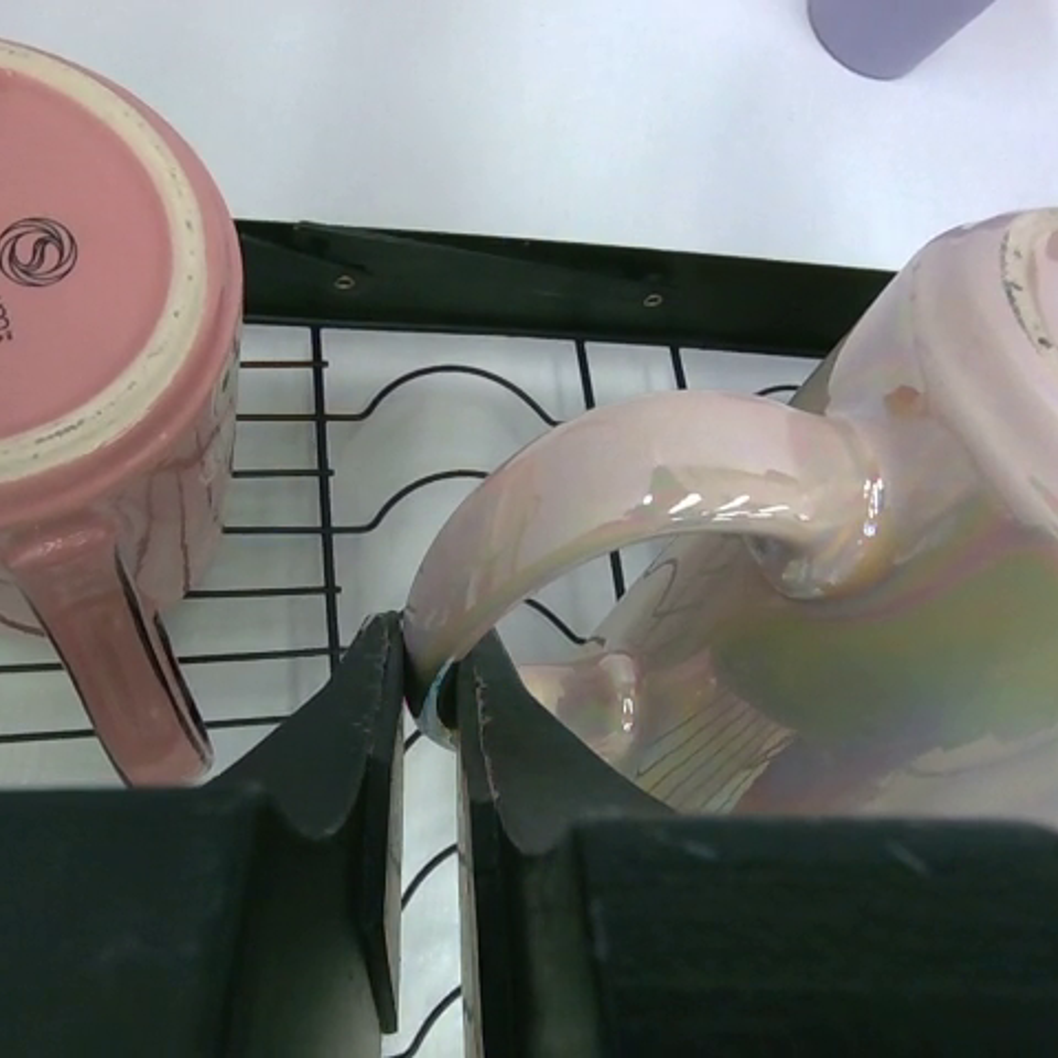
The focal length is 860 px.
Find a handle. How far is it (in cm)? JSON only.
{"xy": [657, 463], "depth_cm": 9.8}
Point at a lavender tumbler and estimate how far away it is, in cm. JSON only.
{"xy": [878, 38], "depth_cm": 38.1}
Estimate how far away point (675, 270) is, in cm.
26.4
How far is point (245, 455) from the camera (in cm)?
25.8
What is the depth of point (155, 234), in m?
0.14
